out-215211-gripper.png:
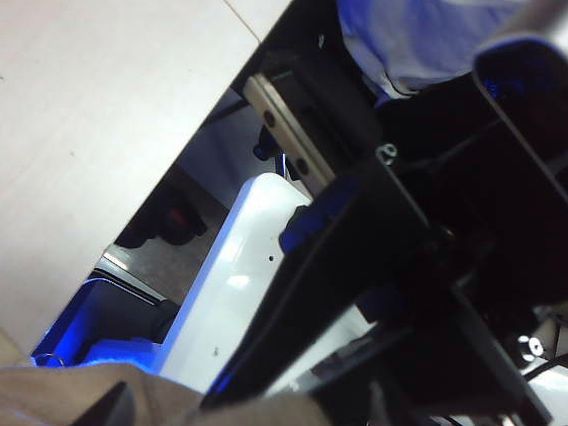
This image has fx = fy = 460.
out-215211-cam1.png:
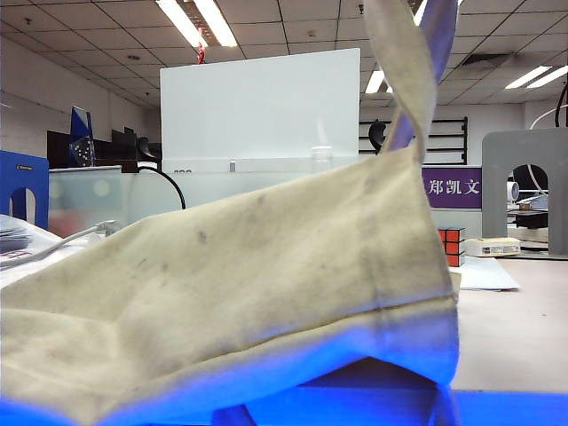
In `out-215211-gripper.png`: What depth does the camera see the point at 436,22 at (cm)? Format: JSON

{"value_cm": 69.8}

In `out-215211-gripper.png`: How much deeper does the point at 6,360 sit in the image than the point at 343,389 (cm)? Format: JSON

{"value_cm": 20.5}

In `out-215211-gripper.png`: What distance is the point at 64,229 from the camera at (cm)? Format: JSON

{"value_cm": 35.9}

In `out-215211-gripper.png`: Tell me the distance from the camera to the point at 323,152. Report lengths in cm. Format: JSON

{"value_cm": 16.1}

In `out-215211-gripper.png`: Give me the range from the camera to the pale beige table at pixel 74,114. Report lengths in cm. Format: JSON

{"value_cm": 37.0}

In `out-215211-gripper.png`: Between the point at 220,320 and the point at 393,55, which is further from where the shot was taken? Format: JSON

{"value": "point at 393,55"}

